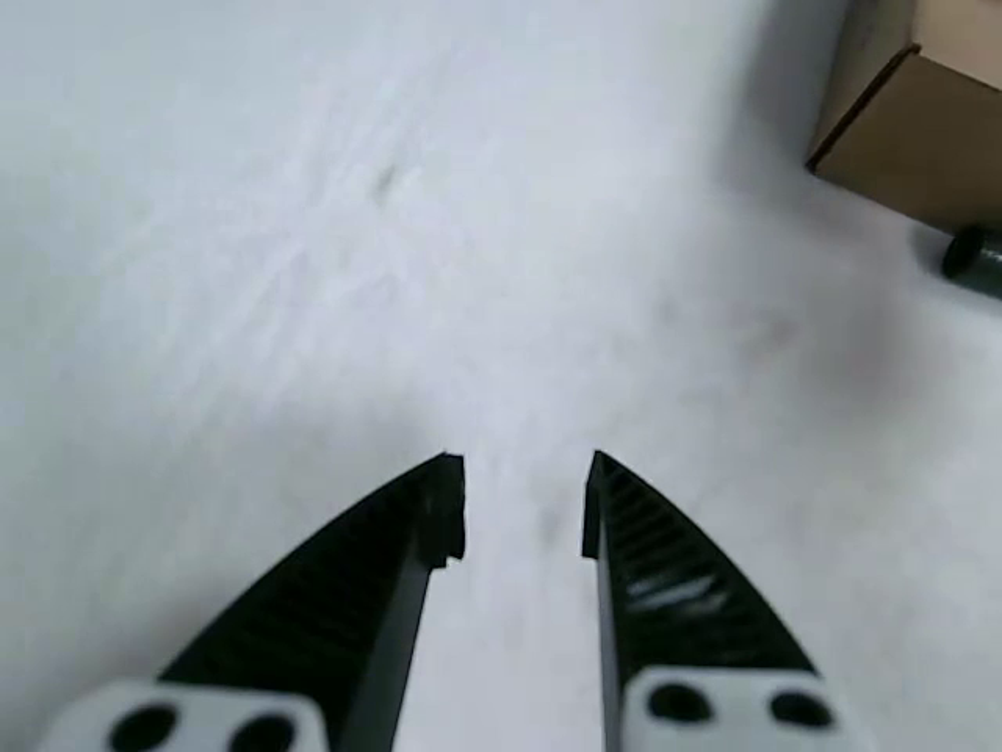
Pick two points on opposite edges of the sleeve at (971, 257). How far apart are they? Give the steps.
Real size ~ 2.1 cm
Opposite edges: (971, 226), (971, 289)
Size in pixels = 289 - 226 = 63 px
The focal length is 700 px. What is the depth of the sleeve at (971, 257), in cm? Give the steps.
Depth = focal length * real size / size in pixels = 700 * 2.1 / 63 = 23.3 cm
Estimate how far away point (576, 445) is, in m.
0.180
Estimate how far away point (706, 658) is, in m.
0.085
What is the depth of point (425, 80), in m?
0.225
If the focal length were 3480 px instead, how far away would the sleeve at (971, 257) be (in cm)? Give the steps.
Depth = focal length * real size / size in pixels = 3480 * 2.1 / 63 = 116.0 cm
